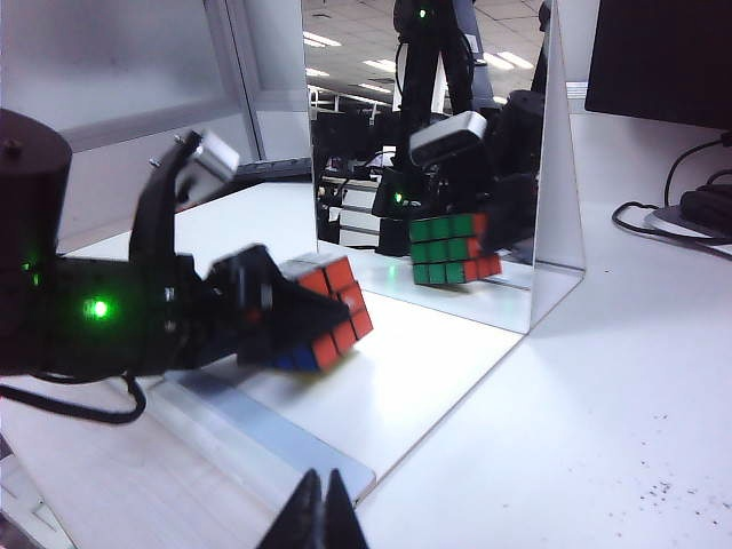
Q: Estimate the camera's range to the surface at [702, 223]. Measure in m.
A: 0.439 m
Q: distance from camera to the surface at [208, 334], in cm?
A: 27.0 cm
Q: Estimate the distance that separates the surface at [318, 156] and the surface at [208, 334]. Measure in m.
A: 0.194 m
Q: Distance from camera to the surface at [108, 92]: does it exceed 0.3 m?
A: yes
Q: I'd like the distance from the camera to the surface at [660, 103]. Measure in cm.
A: 49.5 cm
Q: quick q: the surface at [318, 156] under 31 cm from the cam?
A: no
